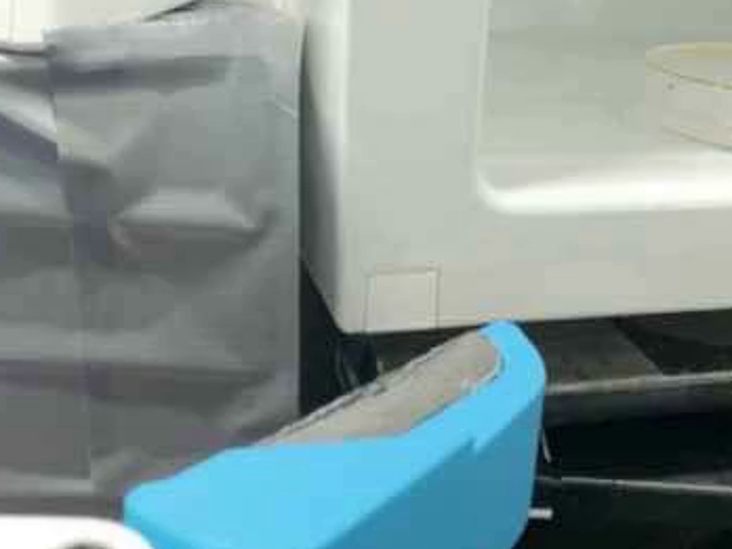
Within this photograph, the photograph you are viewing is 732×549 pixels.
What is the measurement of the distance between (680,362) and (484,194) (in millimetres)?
75

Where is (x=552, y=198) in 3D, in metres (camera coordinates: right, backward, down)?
(0.047, -0.238, -0.019)

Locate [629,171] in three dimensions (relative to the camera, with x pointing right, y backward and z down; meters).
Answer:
(0.072, -0.256, -0.028)

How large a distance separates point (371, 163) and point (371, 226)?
0.052 feet

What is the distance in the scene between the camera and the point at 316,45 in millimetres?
231

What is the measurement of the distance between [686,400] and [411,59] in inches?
4.50

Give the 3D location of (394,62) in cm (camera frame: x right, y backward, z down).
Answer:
(0.7, -21.6, -4.9)

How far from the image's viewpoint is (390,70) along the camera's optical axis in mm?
216

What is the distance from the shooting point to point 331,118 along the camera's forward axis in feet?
0.739

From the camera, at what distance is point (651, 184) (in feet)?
0.808

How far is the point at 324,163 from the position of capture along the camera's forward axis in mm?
231

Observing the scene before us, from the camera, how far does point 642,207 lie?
0.792ft

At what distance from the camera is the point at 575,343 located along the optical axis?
0.257 meters

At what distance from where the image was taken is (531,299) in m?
0.244

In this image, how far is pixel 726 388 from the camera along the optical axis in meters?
0.249
